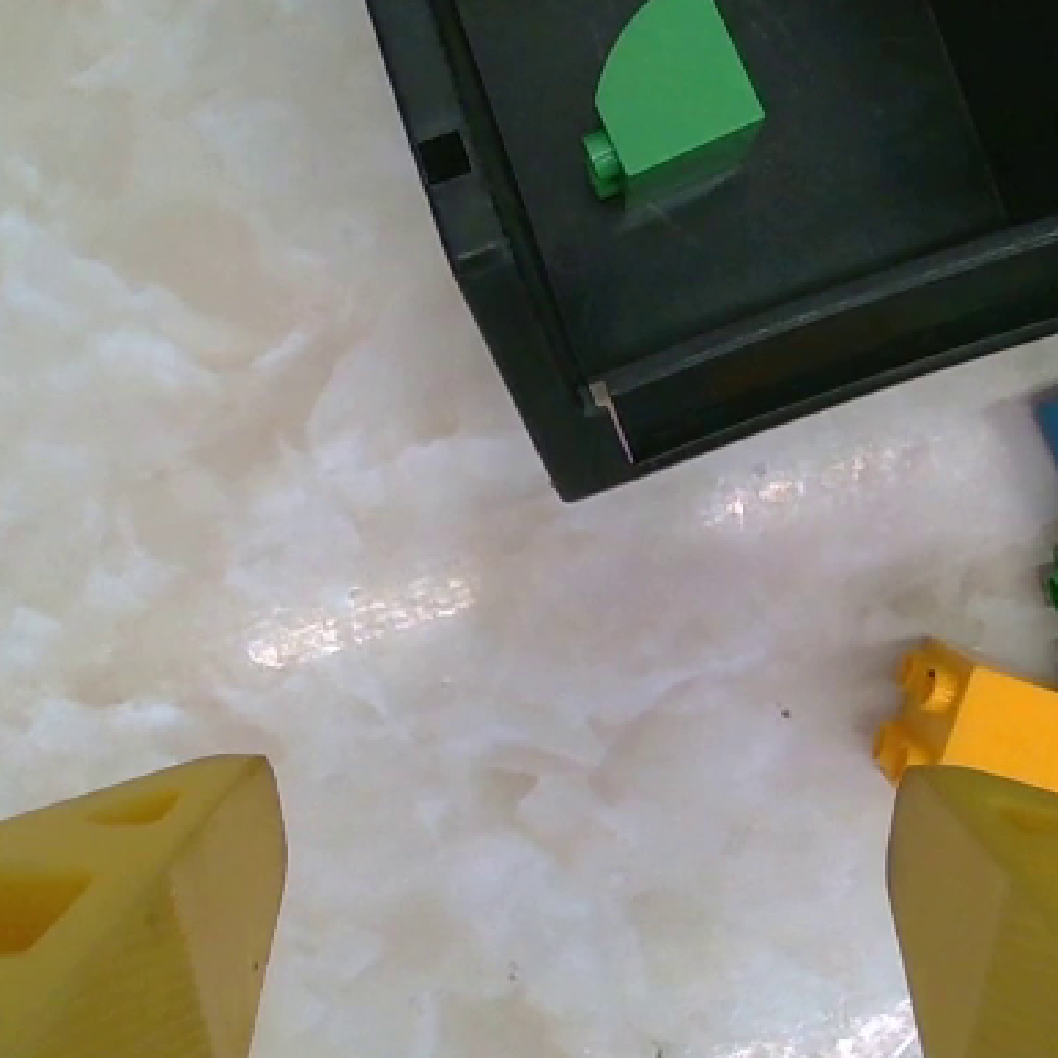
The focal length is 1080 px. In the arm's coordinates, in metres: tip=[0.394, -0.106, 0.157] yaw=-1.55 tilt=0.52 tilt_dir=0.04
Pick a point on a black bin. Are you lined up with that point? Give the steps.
Black bin: pixel (494, 280)
Where the gripper would land: (592, 625)
Gap right in the picture ≈ -0.015 m
Gap up in the picture ≈ 0.060 m
Picture right, in the arm's axes = (cos(yaw), sin(yaw)) = (cos(-1.55), sin(-1.55)) = (0.021, -1.000)
Picture up, in the arm's axes = (-sin(yaw), cos(yaw)) = (1.000, 0.021)
Move = gap right · picture right + gap up · picture up = -0.015 · (0.021, -1.000) + 0.060 · (1.000, 0.021) = (0.060, 0.016) m
Goal = tip + move = (0.394, -0.106) + (0.060, 0.016) = (0.454, -0.090) m
Length of the move = √(0.060² + 0.016²) = 0.062 m
Lined up (within 0.02 m)? 0.062 ≥ 0.02, so no
